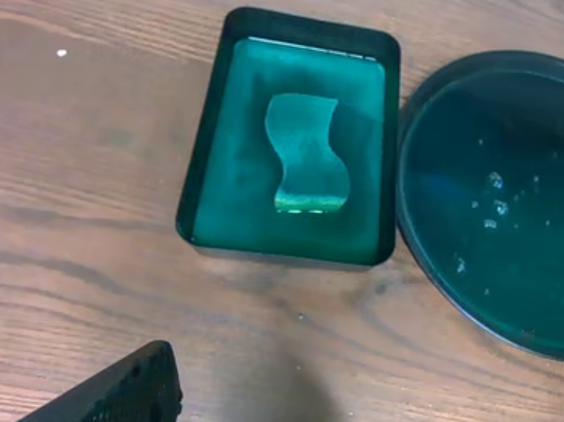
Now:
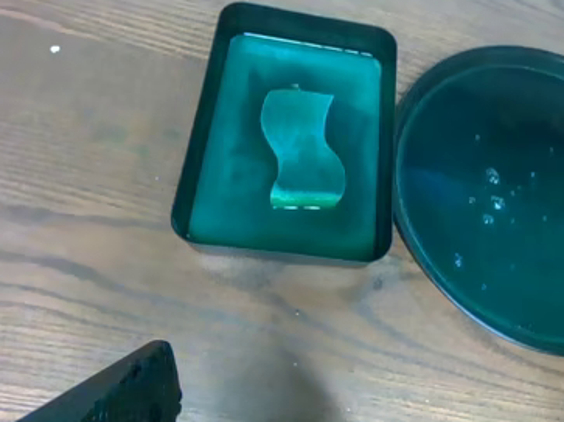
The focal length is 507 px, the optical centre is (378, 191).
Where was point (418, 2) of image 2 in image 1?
[422, 6]
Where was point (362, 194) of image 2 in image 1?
[366, 198]
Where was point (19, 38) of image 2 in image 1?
[26, 41]
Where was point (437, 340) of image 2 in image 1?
[440, 344]
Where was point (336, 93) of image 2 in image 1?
[340, 98]
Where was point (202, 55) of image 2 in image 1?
[207, 59]
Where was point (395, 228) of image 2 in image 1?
[398, 232]
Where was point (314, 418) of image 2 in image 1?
[317, 421]
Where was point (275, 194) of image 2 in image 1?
[280, 198]
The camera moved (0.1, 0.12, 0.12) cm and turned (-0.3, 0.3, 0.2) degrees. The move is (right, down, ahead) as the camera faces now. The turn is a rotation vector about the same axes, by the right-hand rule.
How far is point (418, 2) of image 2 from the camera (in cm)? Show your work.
In image 1: (422, 6)
Lens distortion: small
Without the rotation = (422, 6) rotated by (0.3, -0.3, -0.2) degrees = (419, 3)
Shift in x = 419 − 418 = 1 px, too small to triangulate
Estimated depth ≈ 63.5 cm
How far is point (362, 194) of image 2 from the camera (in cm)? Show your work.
In image 1: (366, 198)
Lens distortion: small
Without the rotation = (366, 198) rotated by (0.3, -0.3, -0.2) degrees = (363, 195)
Shift in x = 363 − 362 = 1 px, too small to triangulate
Estimated depth ≈ 49.5 cm
